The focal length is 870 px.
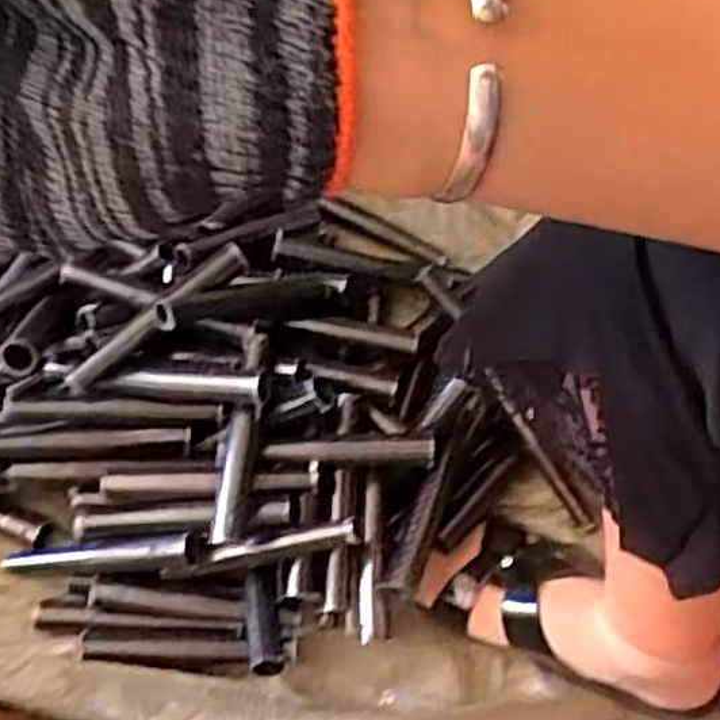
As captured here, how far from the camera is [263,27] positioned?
0.157 metres

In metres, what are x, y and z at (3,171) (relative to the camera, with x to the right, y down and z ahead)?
(-0.074, -0.039, 0.180)

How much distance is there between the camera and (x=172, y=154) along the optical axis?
0.549 feet

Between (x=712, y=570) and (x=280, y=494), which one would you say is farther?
(x=280, y=494)

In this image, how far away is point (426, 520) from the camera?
2.037 ft

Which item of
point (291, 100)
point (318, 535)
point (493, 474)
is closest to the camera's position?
point (291, 100)

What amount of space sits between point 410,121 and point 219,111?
0.040 meters

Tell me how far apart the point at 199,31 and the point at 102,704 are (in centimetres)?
51.9

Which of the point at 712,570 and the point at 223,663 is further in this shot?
the point at 223,663

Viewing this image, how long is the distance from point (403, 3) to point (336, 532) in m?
0.460

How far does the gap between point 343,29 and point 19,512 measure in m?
0.597

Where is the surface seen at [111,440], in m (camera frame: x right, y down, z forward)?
(-0.179, 0.058, 0.626)

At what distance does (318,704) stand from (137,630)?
5.49 inches

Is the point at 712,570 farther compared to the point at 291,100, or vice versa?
the point at 712,570

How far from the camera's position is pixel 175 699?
58.1 centimetres

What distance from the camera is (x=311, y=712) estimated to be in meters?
0.591

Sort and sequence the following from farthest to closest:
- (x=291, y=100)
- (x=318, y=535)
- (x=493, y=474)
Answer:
1. (x=493, y=474)
2. (x=318, y=535)
3. (x=291, y=100)

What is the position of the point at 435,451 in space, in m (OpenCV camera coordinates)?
(0.053, 0.064, 0.616)

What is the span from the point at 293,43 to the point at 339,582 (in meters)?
0.498

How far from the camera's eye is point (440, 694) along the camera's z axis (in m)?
0.631

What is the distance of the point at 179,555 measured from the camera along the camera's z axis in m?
0.599

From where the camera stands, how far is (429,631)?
64.7 centimetres

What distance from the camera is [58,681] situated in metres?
0.570
